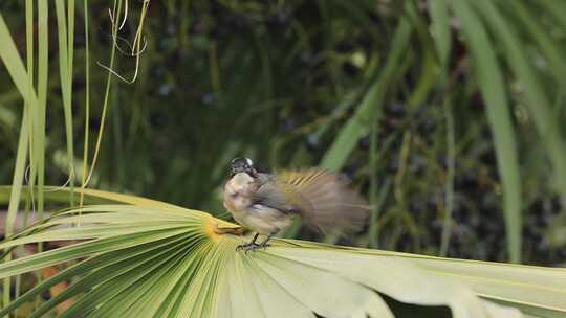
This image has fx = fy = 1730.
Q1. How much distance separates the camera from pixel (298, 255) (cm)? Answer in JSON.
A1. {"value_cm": 145}

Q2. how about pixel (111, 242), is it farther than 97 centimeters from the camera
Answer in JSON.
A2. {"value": true}

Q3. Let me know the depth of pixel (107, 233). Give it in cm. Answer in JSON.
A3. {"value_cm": 147}

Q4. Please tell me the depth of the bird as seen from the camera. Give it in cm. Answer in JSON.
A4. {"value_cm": 161}

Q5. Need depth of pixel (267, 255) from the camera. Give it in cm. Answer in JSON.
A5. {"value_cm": 148}

